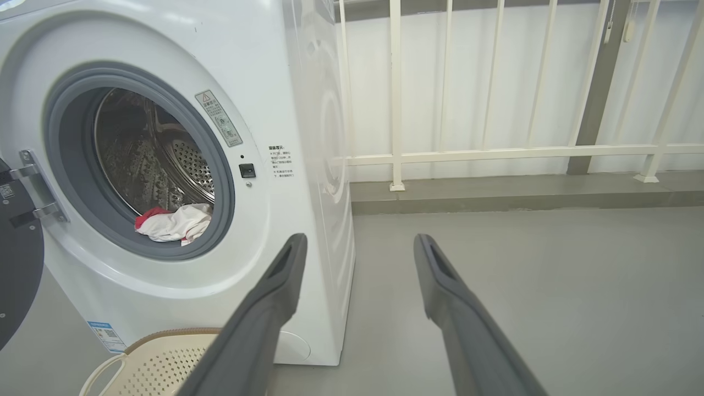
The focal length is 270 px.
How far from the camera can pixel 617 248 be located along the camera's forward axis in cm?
76.1

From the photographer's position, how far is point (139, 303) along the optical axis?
50.6cm

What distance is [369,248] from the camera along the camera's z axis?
2.951 ft

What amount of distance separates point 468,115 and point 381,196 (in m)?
0.466

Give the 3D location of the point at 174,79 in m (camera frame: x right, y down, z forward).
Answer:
(-0.225, -0.151, 0.341)

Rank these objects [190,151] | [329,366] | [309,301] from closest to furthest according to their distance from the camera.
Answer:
[309,301] < [329,366] < [190,151]

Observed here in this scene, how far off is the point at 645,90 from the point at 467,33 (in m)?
0.685

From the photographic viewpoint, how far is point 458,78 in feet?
3.276

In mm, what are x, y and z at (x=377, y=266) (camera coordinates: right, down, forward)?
(87, 212, 814)

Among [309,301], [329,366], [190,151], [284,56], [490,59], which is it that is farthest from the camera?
[490,59]

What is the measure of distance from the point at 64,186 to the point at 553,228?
1.258m

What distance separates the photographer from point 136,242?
0.472 m

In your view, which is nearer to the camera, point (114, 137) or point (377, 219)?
point (114, 137)

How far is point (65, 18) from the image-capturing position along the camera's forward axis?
312 mm

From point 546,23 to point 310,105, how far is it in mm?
1029

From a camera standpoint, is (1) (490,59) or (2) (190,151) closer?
(2) (190,151)

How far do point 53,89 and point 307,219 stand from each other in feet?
1.330

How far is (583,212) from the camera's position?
3.104ft

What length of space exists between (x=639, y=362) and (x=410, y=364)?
0.439 m

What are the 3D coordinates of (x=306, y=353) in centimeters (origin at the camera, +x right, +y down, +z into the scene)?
(-8.1, 30.3, 51.3)

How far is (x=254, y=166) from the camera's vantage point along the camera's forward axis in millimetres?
382

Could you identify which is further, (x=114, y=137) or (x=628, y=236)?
(x=628, y=236)

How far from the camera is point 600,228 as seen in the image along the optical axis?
0.853 m
